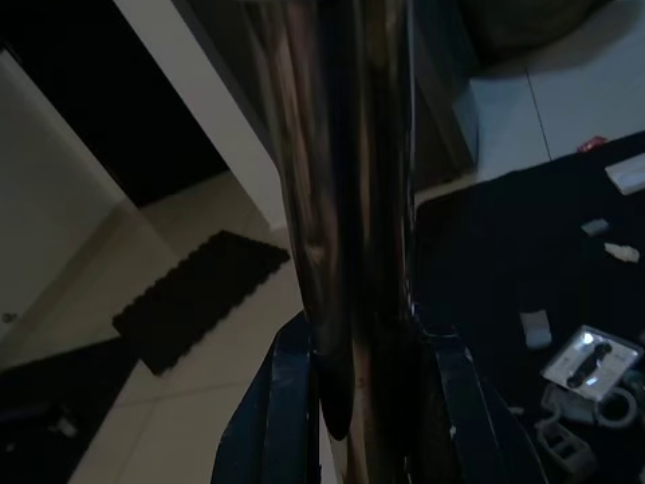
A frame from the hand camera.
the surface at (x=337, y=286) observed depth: 7cm
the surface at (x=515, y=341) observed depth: 94cm
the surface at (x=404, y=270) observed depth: 7cm
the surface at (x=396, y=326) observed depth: 8cm
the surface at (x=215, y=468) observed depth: 7cm
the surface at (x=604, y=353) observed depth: 83cm
